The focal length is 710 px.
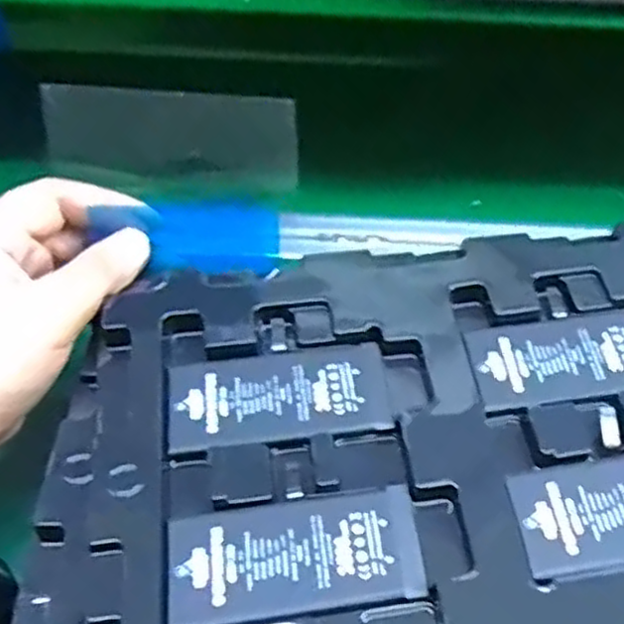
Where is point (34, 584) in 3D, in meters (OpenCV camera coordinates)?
(-0.098, 0.099, 0.256)

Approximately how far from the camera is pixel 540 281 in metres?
0.321

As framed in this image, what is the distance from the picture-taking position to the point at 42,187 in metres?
0.333

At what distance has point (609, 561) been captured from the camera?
22.5 cm

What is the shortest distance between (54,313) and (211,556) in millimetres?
125

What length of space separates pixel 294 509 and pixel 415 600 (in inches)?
2.19

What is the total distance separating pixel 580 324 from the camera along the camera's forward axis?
0.303 m

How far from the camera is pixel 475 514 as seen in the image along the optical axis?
0.794 ft

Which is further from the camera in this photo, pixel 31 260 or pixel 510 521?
pixel 31 260

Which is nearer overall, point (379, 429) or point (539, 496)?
point (539, 496)

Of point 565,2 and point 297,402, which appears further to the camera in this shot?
point 565,2

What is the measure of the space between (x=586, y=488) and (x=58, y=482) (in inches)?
7.77

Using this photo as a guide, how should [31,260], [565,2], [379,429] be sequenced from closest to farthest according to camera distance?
[379,429] → [31,260] → [565,2]

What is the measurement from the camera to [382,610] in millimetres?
225

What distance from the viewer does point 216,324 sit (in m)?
0.315

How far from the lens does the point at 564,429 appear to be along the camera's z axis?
0.873ft

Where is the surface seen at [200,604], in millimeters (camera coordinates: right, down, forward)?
(-37, 98, 229)

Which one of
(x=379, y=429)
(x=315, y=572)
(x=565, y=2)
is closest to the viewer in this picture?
(x=315, y=572)

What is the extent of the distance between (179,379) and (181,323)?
30 mm

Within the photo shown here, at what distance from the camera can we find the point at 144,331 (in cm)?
31.6

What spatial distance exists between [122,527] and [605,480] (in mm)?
176

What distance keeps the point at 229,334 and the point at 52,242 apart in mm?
92

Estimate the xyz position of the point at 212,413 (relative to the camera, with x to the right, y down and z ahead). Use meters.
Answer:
(-0.038, 0.042, 0.286)
